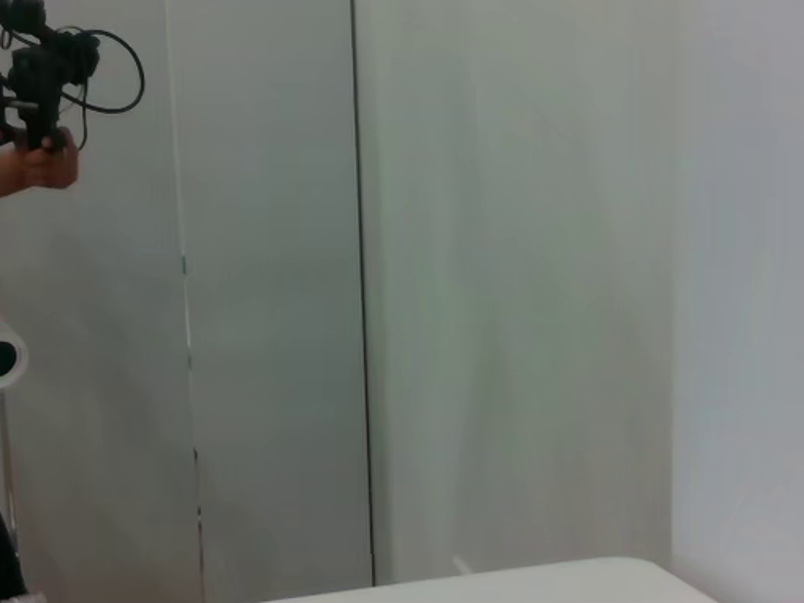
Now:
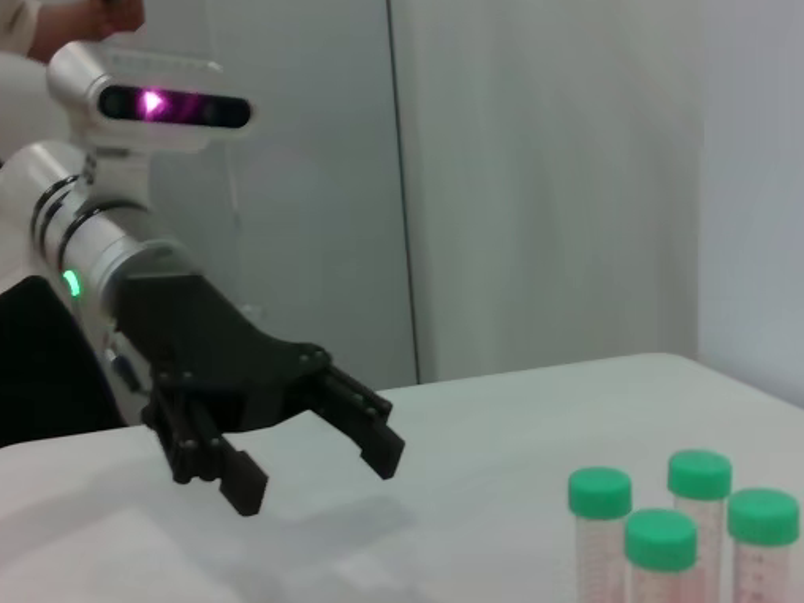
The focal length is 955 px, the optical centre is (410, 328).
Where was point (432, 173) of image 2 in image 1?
[392, 324]
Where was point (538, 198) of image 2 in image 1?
[499, 361]
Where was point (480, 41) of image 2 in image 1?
[443, 197]
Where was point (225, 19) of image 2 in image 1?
[188, 161]
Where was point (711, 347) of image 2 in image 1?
[685, 552]
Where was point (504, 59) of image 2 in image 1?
[466, 216]
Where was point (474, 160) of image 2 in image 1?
[434, 315]
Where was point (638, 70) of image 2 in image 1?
[603, 239]
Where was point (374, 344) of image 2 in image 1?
[325, 499]
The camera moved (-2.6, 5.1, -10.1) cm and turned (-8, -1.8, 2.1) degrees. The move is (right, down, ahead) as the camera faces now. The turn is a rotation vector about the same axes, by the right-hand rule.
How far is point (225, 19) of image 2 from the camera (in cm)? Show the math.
Match in image 1: (188, 161)
Lens distortion: small
With the camera's turn undone = (188, 161) rotated by (8, 1.8, -2.1) degrees = (204, 29)
Disparity in x = 204 - 225 = -21 px
Pixels from centre = 204 - 410 = -206 px
Depth = (focal length × move right - pixels from centre × move ahead) / disparity = (955 × (-2.6) - (-206) × (-10.1)) / (-21) = (-2483 - 2080.6) / (-21) = -4563.6 / (-21) = 217.3 cm
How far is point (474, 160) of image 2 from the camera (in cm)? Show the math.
Match in image 1: (434, 315)
Lens distortion: small
With the camera's turn undone = (434, 315) rotated by (8, 1.8, -2.1) degrees = (462, 179)
Disparity in y = 179 - 160 = 19 px
Pixels from centre = 179 - 328 = -149 px
Depth = (focal length × move down - pixels from centre × move ahead) / disparity = (955 × 5.1 - (-149) × (-10.1)) / 19 = (4870.5 - 1504.9) / 19 = 3365.6 / 19 = 177.1 cm
